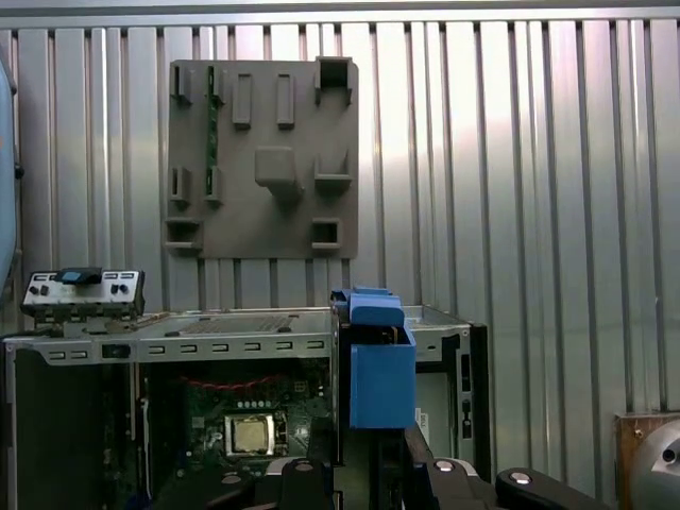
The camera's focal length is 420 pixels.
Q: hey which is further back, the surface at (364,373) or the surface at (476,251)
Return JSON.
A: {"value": "surface at (476,251)"}
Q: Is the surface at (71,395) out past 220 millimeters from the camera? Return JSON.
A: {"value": true}
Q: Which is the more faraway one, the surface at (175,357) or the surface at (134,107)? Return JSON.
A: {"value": "surface at (134,107)"}
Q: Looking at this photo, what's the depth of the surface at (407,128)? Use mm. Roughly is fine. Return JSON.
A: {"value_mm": 471}
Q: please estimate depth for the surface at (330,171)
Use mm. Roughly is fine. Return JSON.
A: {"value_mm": 459}
